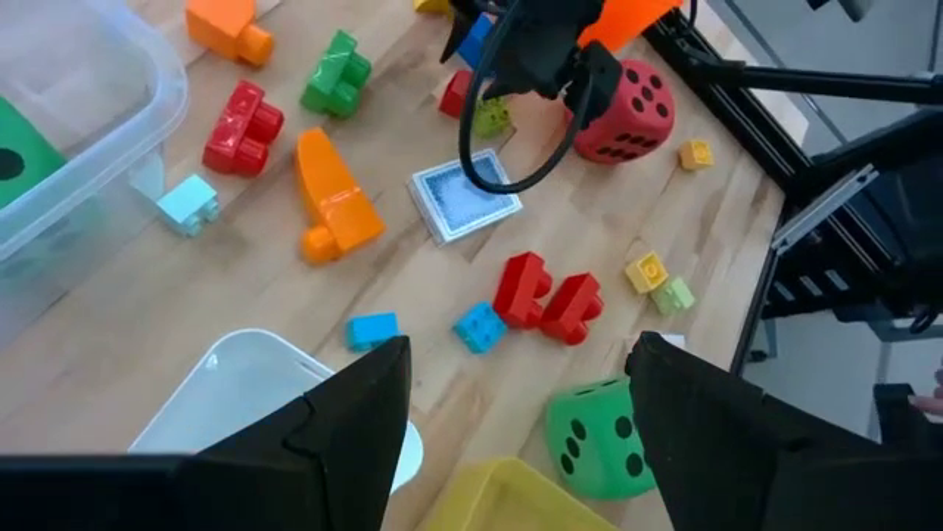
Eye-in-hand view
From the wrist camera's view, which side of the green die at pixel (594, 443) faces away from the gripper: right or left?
right
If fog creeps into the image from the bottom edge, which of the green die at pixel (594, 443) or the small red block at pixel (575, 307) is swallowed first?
the green die
